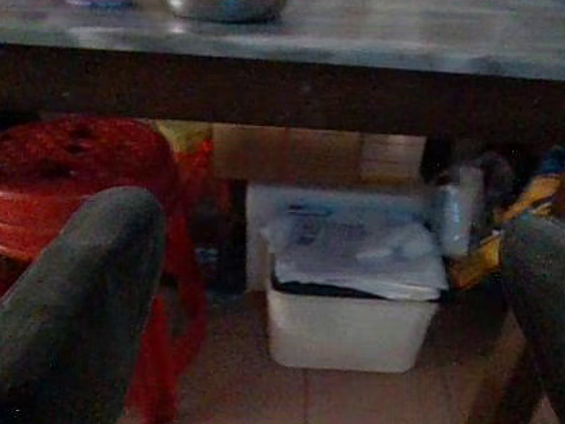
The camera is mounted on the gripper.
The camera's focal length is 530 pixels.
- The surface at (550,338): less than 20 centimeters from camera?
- Yes
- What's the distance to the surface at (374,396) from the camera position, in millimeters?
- ~1006 millimeters
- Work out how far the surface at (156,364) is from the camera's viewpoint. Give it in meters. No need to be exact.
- ~0.86 meters
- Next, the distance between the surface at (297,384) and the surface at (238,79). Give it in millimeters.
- ~694 millimeters
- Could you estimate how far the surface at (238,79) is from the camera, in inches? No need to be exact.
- ~20 inches
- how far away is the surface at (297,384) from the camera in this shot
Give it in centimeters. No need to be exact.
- ~102 centimeters
